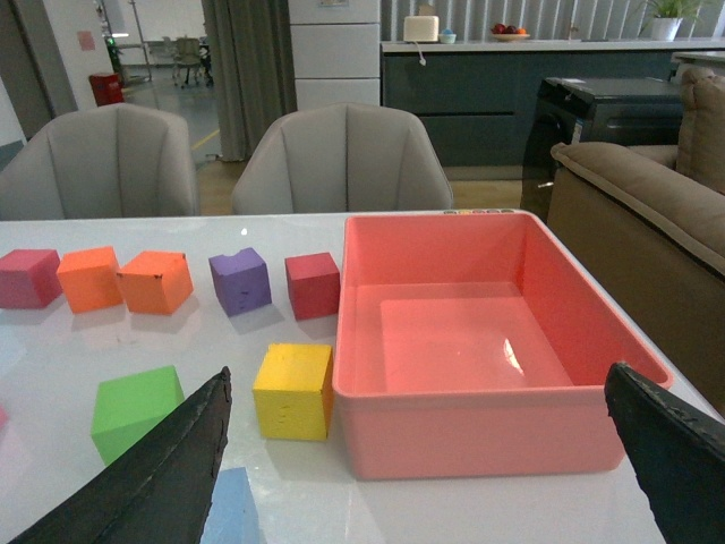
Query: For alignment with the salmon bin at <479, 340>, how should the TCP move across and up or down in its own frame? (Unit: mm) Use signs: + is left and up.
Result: (-127, -258)
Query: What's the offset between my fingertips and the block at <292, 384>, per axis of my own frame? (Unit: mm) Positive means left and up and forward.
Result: (+68, -198, +207)
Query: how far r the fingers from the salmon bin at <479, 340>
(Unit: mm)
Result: 448
